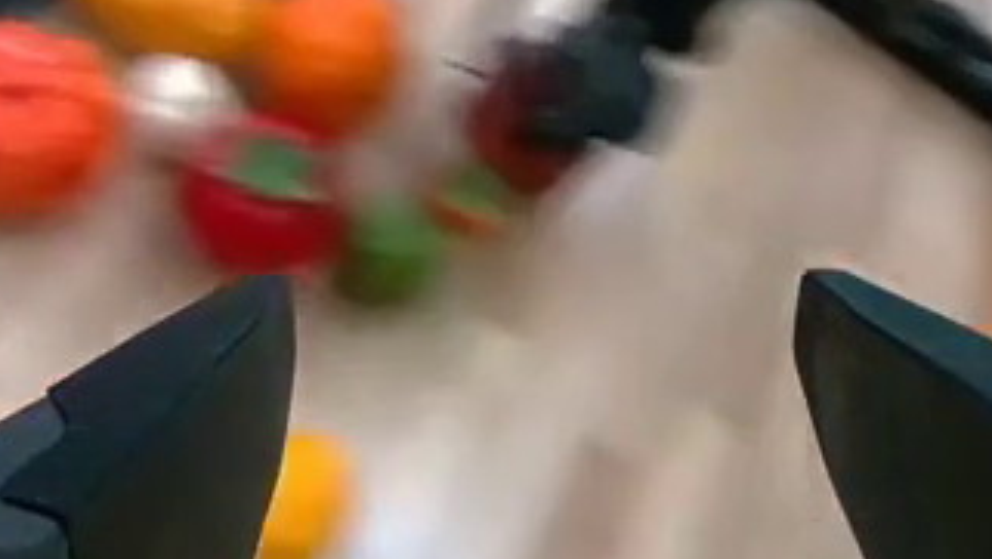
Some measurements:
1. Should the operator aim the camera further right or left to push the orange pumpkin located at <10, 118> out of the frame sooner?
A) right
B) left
A
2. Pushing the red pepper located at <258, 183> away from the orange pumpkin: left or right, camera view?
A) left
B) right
B
